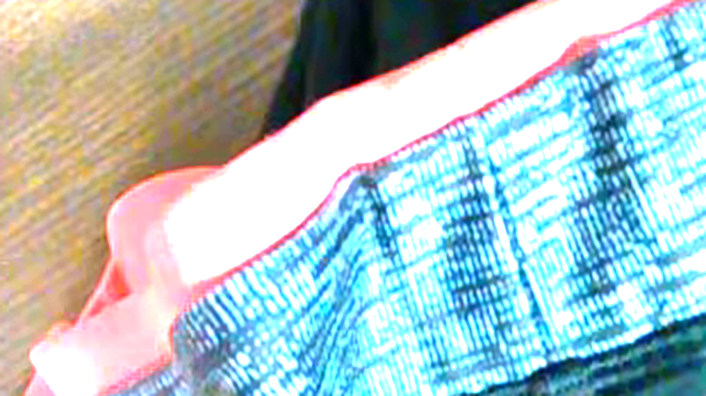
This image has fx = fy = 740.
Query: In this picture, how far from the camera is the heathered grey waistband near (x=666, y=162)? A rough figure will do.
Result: Close to 14 centimeters.
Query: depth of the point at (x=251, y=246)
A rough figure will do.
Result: About 11 centimeters.
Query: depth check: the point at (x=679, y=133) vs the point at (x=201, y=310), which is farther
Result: The point at (x=679, y=133) is more distant.
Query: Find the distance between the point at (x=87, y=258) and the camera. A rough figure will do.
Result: 15 centimeters.
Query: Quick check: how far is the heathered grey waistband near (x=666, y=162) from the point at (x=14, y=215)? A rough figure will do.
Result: About 13 centimeters apart.
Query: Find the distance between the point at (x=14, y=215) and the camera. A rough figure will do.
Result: About 15 centimeters from the camera.
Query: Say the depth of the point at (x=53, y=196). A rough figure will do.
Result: That's 15 centimeters.
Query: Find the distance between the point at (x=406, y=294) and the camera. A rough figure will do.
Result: Looks like 13 centimeters.
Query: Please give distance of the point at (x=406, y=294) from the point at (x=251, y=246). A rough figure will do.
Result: My estimate is 3 centimeters.
